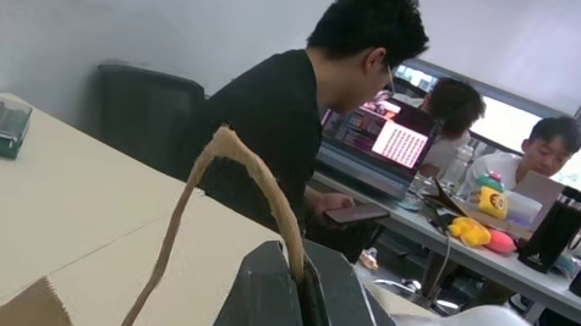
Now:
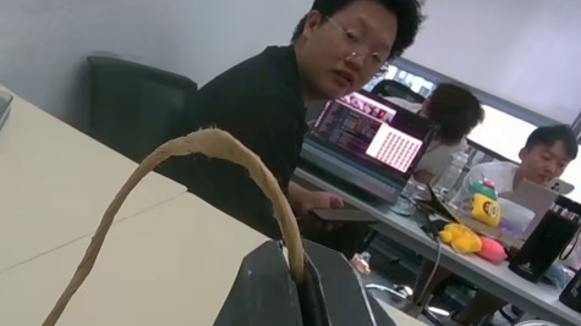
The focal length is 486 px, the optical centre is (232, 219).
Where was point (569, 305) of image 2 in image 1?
[579, 295]
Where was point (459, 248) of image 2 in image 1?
[468, 241]
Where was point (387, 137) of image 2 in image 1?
[392, 133]
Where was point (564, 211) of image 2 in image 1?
[571, 202]
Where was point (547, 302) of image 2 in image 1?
[556, 292]
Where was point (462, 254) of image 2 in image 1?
[472, 247]
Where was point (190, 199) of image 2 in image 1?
[208, 202]
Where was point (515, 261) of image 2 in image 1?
[524, 253]
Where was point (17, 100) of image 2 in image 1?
[35, 111]
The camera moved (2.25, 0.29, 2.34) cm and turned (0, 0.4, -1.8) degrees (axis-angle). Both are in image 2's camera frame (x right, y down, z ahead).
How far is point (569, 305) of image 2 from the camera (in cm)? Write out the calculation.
Match in image 1: (579, 295)
Lens distortion: too large to triangulate
Estimated depth ~ 119.0 cm
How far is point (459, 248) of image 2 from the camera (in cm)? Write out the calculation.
Match in image 1: (468, 241)
Lens distortion: small
With the camera's turn undone = (468, 241) rotated by (0, -0.4, 1.8) degrees = (463, 248)
Shift in x = 463 - 459 = 4 px, too small to triangulate
Estimated depth ~ 128.9 cm
